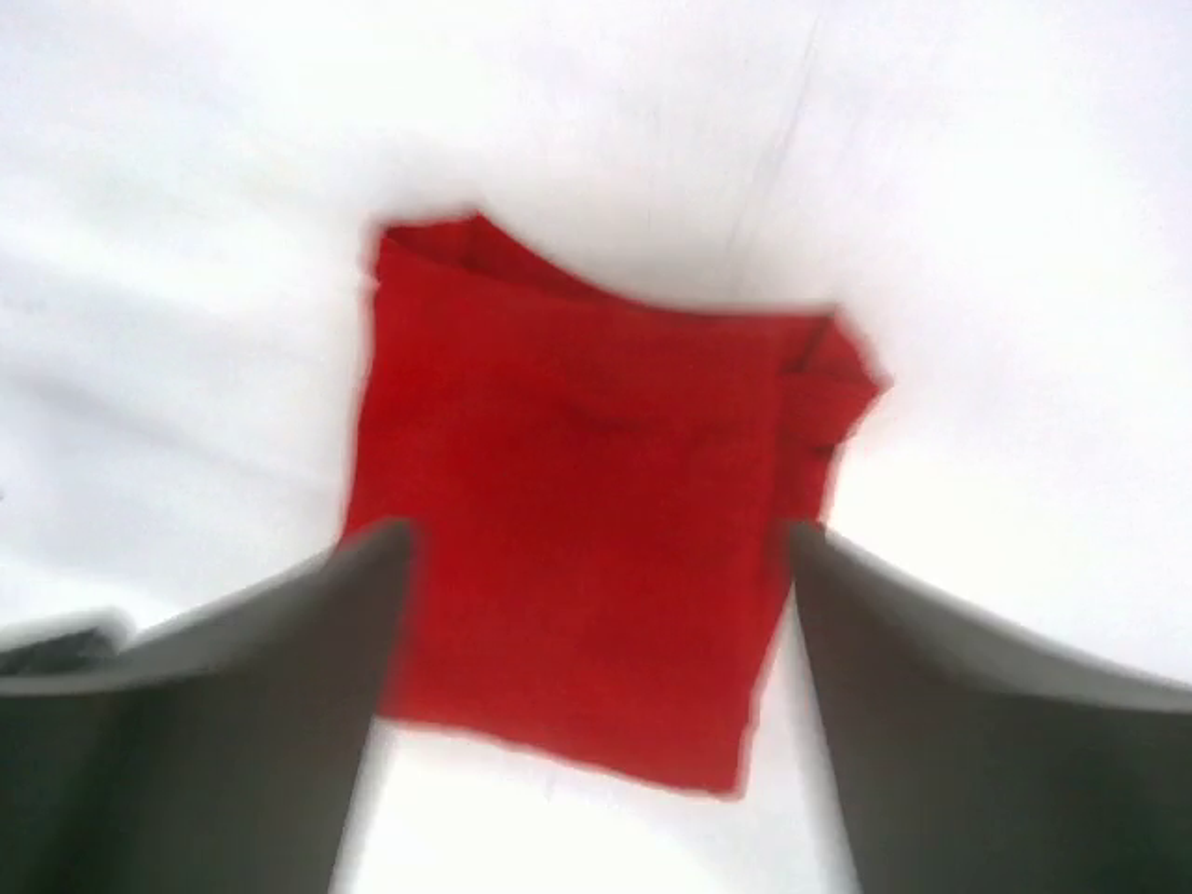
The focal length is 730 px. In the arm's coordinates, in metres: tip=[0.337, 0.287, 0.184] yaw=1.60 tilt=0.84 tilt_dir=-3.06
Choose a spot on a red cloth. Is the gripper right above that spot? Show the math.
Red cloth: at (598, 455)
Going straight down, the gripper lands at: (615, 485)
Gap right in the picture ≈ -0.007 m
Gap up in the picture ≈ 0.012 m
Picture right, in the arm's axes = (cos(yaw), sin(yaw)) = (cos(1.60), sin(1.60)) = (-0.029, 1.000)
Picture up, in the arm's axes = (-sin(yaw), cos(yaw)) = (-1.000, -0.029)
Move = gap right × picture right + gap up × picture up = -0.007 × (-0.029, 1.000) + 0.012 × (-1.000, -0.029) = (-0.012, -0.007) m
Target = tip + move = (0.337, 0.287) + (-0.012, -0.007) = (0.325, 0.280) m
Distance to move = √((-0.012)² + (-0.007)²) = 0.014 m
Lined up (within 0.02 m)? 0.014 < 0.02, so yes
